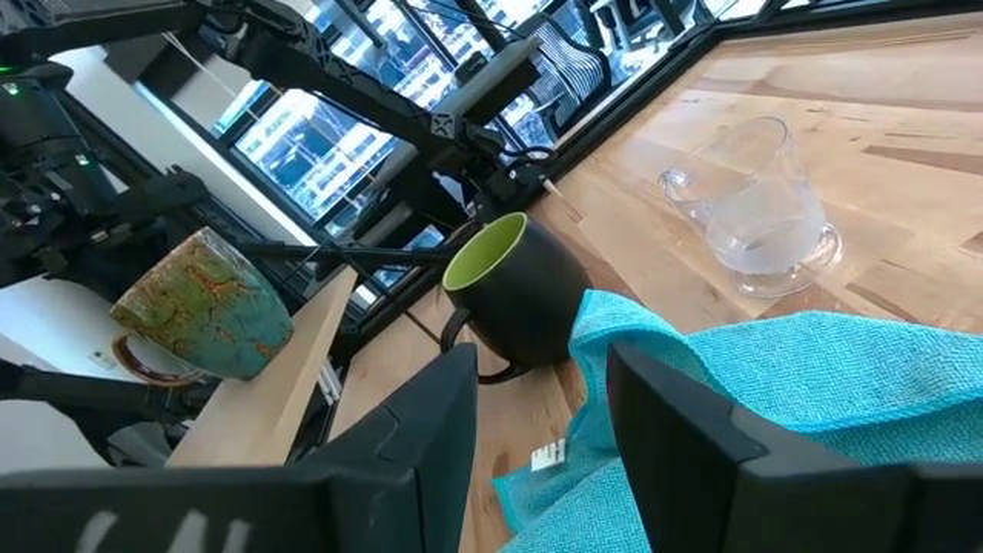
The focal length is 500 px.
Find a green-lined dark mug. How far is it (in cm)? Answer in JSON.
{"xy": [516, 283], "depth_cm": 35.7}
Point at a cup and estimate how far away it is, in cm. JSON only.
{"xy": [203, 306], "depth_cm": 38.7}
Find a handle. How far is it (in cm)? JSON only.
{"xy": [513, 370], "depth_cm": 40.6}
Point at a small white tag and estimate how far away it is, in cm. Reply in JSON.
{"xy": [550, 453], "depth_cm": 32.2}
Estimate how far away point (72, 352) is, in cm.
263.0
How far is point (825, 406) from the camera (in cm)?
20.5
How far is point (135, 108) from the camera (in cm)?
333.8
